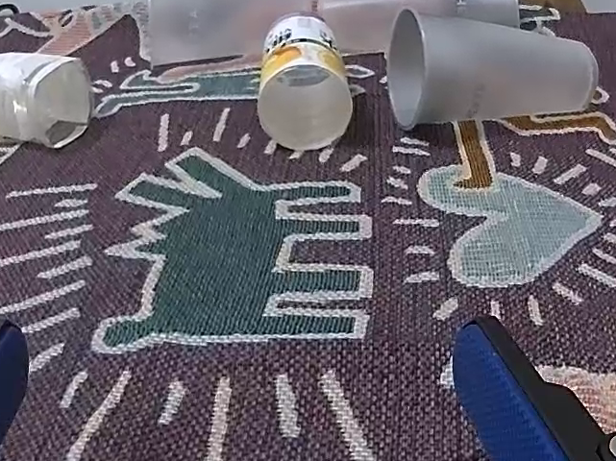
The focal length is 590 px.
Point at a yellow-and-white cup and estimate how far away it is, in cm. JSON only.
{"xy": [305, 81], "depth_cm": 37.7}
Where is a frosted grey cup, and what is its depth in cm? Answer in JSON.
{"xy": [490, 81], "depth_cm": 37.7}
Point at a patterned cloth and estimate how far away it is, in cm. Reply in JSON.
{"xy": [231, 417], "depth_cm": 22.5}
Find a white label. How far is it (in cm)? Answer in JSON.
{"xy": [29, 97], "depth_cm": 41.2}
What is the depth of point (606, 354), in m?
0.216
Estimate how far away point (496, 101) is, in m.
0.388
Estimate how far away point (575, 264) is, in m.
0.271
